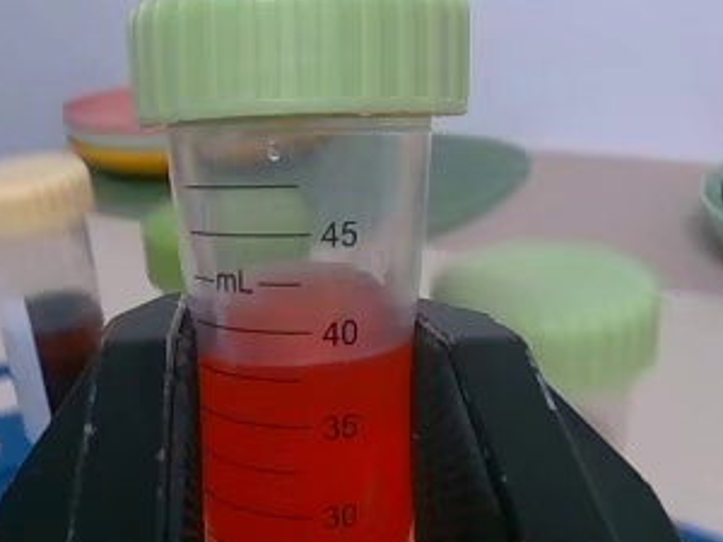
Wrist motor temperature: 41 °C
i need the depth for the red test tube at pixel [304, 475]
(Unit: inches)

around 3.8 inches

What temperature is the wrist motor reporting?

The wrist motor is reporting 41 °C.

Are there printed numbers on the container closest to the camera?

Yes, there are

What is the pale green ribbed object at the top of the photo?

A screw cap

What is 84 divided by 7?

84 divided by 7 is 12.

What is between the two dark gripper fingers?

A clear tube of red liquid

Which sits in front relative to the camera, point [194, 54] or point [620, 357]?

point [194, 54]

